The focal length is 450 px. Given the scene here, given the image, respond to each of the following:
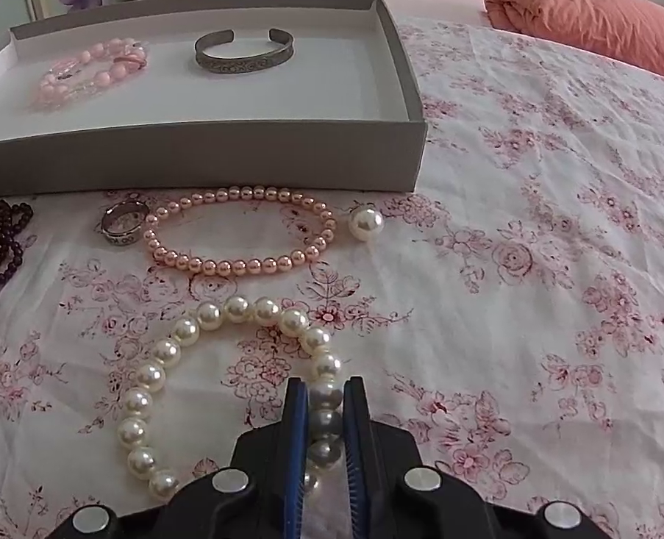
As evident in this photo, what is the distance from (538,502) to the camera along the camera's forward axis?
10.7 cm

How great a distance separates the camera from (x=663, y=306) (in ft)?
0.51

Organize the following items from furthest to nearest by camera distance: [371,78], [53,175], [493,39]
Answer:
1. [493,39]
2. [371,78]
3. [53,175]

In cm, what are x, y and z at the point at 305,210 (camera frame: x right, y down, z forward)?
(-1.1, -2.3, 18.0)

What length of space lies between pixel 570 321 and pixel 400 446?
0.10 metres

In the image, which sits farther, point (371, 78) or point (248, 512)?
point (371, 78)

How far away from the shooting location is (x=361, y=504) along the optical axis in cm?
7.1

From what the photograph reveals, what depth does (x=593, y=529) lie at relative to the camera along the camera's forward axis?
0.05m

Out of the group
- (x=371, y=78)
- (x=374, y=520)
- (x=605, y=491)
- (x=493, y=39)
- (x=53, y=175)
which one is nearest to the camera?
(x=374, y=520)

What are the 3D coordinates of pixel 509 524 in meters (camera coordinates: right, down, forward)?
(0.031, 0.044, 0.065)

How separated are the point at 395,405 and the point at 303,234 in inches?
2.92

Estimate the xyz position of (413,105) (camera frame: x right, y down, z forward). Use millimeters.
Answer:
(35, -71, 185)

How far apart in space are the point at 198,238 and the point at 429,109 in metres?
0.15

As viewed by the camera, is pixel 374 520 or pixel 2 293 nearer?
pixel 374 520

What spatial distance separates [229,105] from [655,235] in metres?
0.23

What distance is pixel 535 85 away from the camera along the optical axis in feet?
0.91

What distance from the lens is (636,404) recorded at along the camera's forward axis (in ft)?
0.41

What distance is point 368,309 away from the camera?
15.0cm

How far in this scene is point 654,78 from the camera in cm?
34.8

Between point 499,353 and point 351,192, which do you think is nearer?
point 499,353

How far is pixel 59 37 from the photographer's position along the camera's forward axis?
0.30 m

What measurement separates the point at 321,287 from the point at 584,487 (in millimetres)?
109

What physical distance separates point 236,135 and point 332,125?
3.6 cm
